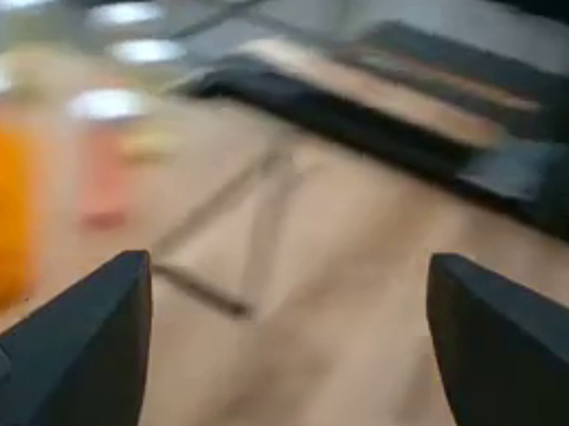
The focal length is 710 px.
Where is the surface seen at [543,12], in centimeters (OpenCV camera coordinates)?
(31.5, -24.7, 87.9)

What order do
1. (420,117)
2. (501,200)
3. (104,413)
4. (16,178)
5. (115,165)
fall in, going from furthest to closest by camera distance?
(420,117) > (501,200) > (115,165) > (16,178) > (104,413)

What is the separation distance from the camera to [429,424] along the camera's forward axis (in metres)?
0.464

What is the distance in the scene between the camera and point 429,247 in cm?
61.4

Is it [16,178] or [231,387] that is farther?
[231,387]

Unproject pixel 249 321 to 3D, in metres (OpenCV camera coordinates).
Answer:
(-0.026, 0.075, 0.505)

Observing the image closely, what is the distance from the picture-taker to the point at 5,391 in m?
0.064

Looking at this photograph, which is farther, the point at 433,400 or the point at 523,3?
the point at 523,3

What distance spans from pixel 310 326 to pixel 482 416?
42.5 centimetres

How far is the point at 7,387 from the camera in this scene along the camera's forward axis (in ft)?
0.212

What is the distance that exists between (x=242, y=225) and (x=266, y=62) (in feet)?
0.963

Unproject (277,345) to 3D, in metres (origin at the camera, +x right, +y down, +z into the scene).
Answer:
(-0.006, 0.089, 0.493)

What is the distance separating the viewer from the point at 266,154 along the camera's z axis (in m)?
0.410

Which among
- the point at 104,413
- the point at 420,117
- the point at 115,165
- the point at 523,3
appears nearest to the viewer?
the point at 104,413

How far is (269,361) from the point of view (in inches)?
18.93

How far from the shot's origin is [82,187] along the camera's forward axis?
0.353 m

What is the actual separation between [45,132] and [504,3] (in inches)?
27.40

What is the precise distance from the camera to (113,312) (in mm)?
83

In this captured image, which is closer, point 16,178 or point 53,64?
point 16,178

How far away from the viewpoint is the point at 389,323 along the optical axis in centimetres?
53.0

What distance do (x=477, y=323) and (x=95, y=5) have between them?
10.088 ft

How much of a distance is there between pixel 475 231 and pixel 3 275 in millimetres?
460

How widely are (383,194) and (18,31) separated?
37.8 centimetres
